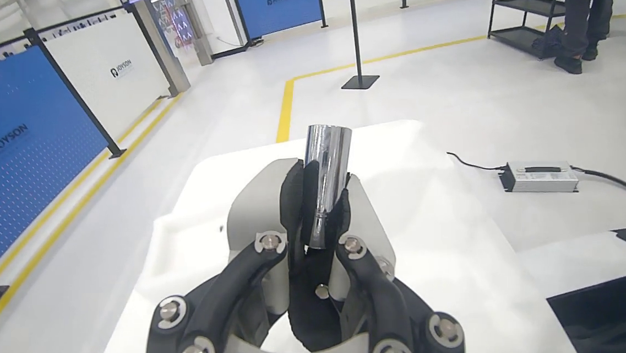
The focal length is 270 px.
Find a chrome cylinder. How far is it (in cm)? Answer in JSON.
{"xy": [326, 142], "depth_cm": 10.6}
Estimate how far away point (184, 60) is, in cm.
469.2
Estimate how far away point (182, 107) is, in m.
3.239
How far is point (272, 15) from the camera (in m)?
4.695
